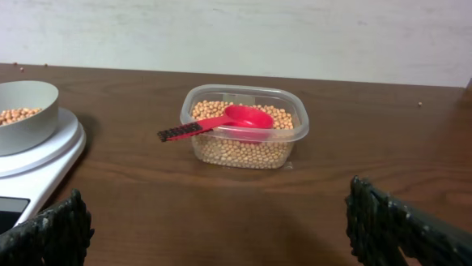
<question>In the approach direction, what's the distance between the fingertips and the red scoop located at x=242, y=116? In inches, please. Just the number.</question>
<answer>9.4</answer>
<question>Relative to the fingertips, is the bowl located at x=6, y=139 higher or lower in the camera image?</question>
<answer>higher</answer>
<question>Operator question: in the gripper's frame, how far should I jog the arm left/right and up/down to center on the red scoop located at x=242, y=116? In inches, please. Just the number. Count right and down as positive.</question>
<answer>(1.6, 2.7)</answer>
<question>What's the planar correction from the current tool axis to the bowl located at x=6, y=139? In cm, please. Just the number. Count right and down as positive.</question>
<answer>(-21.9, 6.5)</answer>
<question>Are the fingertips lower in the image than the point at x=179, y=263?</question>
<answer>no</answer>
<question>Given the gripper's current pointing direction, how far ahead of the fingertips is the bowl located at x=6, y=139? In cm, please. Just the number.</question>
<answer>17.1</answer>
